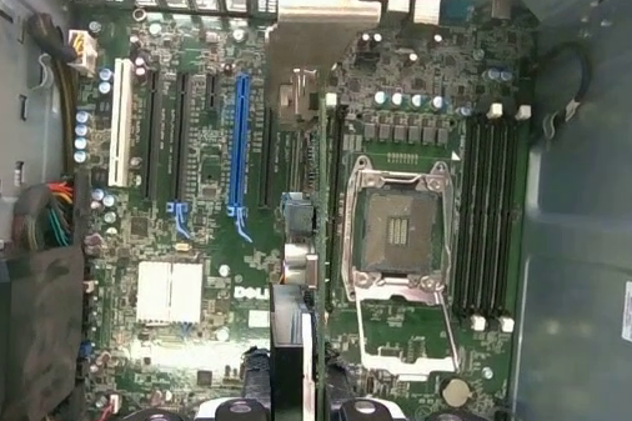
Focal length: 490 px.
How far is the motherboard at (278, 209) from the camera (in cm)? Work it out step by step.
Real size: about 30.3 cm
Opposite edges: (91, 206), (520, 213)
Size in pixels = sqrt((520 - 91)^2 + (213 - 206)^2) = 429 px
Depth = focal length * real size / size in pixels = 490 * 30.3 / 429 = 34.6 cm
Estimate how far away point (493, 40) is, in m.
0.347
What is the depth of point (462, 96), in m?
0.348
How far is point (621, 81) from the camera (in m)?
0.263
